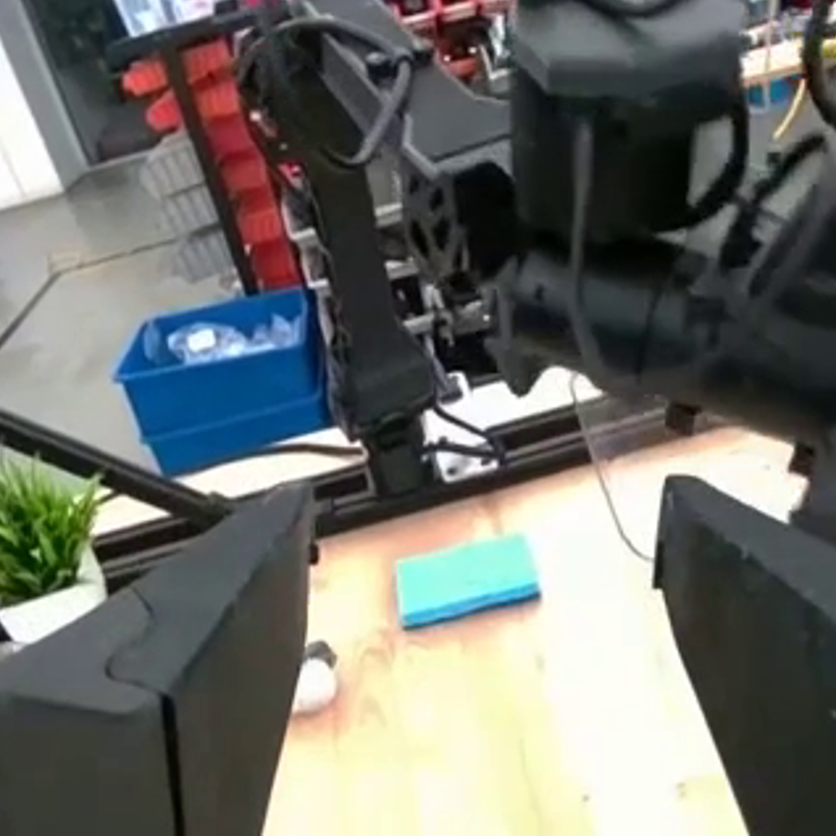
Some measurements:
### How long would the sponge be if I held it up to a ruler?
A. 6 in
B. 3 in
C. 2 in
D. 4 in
D

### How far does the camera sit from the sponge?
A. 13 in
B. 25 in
B

